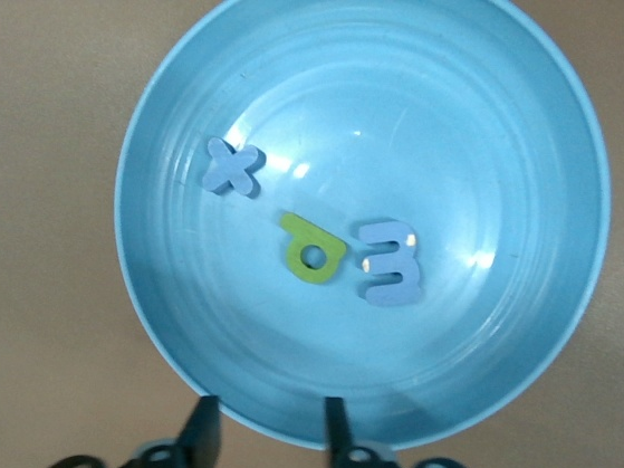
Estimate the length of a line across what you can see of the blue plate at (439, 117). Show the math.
True span ≈ 19.5 cm
Opposite edges: (116, 223), (608, 223)
Span in the image = 608 − 116 = 492 px
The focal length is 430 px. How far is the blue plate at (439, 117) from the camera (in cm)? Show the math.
Distance = focal length × true span ÷ span in the image = 430 × 19.5 ÷ 492 = 17.0 cm
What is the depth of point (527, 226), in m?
0.18
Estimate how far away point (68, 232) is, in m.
0.22
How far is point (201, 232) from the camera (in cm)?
20.3
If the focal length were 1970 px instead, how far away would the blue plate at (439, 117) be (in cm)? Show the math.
Distance = focal length × true span ÷ span in the image = 1970 × 19.5 ÷ 492 = 78.1 cm
